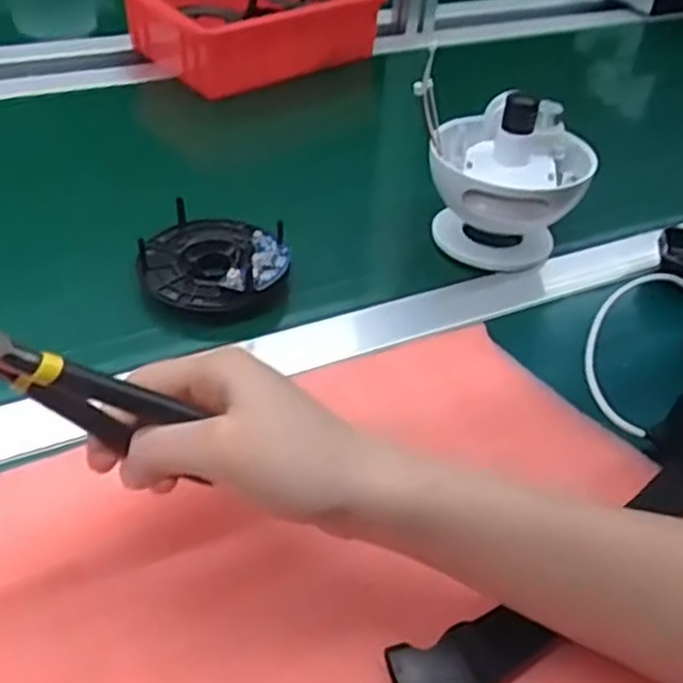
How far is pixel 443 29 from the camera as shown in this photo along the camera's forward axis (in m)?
1.261

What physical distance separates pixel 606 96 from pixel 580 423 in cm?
93.0

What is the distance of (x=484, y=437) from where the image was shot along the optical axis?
42.4 cm

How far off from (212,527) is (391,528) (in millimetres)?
106

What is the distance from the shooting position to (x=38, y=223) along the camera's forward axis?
716mm

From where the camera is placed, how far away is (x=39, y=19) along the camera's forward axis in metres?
1.094

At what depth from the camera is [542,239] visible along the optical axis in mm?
568

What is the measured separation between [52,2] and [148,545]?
1.022 m

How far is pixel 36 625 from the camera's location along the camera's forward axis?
0.307m

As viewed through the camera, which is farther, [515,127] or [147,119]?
[147,119]

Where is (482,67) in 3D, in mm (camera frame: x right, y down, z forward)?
(244, -475, 1258)

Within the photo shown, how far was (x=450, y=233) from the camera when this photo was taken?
571 mm

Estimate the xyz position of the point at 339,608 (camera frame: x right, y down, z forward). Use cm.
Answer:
(-0.1, 12.0, 32.6)

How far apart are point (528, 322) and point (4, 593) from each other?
1.515 feet

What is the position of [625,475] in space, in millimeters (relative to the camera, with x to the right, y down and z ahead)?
(157, 74, 401)

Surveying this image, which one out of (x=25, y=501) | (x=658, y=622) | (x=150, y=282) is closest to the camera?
(x=658, y=622)

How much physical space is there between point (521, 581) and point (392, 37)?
0.796 metres

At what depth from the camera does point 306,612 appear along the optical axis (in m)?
0.323

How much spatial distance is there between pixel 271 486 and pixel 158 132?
23.50 inches

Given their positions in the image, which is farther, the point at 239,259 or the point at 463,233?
the point at 463,233

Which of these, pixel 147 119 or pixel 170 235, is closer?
pixel 170 235

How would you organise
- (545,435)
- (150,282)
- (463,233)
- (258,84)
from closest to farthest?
(545,435) → (150,282) → (463,233) → (258,84)

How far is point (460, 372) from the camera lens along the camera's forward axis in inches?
17.42
